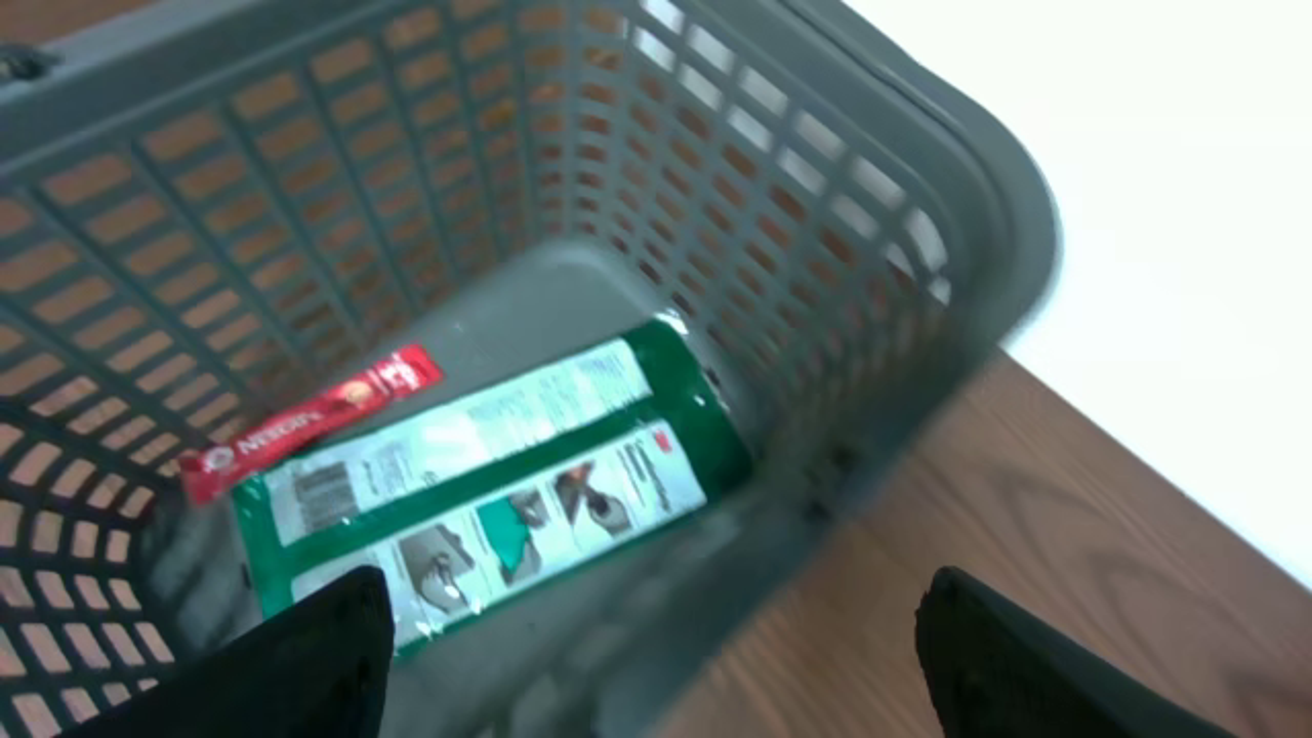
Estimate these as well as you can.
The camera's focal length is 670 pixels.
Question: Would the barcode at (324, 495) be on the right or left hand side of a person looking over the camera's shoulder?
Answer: left

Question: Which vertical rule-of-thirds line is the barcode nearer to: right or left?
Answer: left

